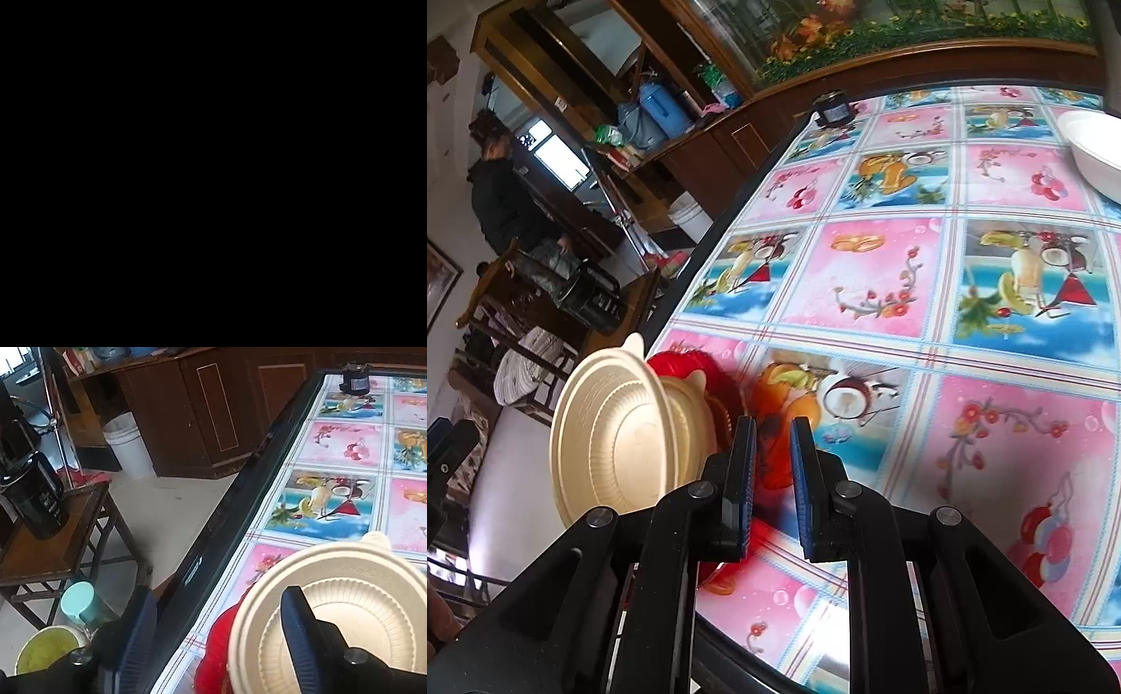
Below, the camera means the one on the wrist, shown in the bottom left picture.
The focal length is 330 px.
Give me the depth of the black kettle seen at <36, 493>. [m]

approximately 0.914 m

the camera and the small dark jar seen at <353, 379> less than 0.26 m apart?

no

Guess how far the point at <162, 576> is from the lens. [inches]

approximately 54.4 in

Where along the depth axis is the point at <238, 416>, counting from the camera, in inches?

approximately 65.0 in

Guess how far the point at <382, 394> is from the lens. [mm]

approximately 582 mm

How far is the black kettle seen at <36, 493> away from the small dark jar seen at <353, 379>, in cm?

approximately 92.5 cm

